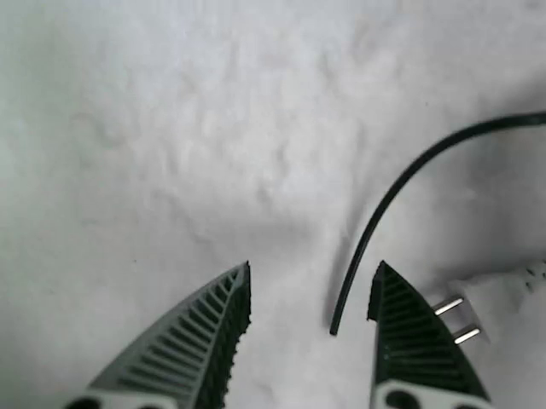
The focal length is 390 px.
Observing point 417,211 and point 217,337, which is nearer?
point 217,337

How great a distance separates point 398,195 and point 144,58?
10.5 centimetres

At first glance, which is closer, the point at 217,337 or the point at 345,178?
the point at 217,337

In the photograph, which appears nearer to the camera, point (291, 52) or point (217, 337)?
point (217, 337)

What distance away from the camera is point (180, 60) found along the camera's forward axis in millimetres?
142

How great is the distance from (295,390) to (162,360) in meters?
0.07

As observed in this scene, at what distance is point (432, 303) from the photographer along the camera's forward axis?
0.14 metres

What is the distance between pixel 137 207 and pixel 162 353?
69 millimetres

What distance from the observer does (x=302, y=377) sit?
14.2cm

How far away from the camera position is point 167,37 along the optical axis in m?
0.14

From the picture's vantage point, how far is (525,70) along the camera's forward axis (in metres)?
0.13

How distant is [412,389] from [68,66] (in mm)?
151

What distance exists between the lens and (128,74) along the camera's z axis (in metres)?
0.14

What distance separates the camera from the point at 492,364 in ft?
0.45

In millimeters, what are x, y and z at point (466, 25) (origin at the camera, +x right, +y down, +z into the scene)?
(69, -60, 133)

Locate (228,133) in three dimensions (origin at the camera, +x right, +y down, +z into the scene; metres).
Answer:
(-0.013, -0.025, 0.142)

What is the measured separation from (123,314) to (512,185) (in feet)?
0.48

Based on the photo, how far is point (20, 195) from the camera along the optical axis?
14.9 cm

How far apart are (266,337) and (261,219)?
44 mm

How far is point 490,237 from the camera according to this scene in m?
0.14

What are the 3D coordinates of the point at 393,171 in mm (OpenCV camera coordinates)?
(46, -10, 137)
